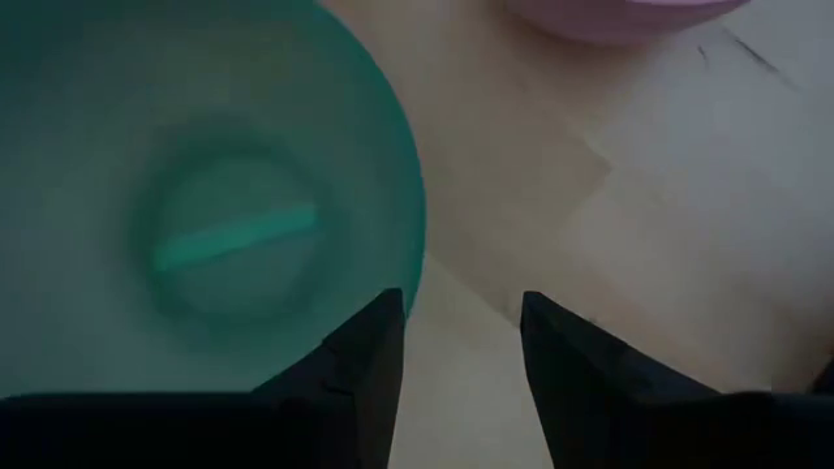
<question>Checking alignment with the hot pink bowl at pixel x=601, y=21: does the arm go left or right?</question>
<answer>right</answer>
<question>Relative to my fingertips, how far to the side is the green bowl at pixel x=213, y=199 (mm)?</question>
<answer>106 millimetres left</answer>
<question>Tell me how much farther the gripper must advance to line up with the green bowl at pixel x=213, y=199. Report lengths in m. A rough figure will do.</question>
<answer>0.09 metres</answer>
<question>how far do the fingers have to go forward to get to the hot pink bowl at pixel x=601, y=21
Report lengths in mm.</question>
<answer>74 millimetres</answer>
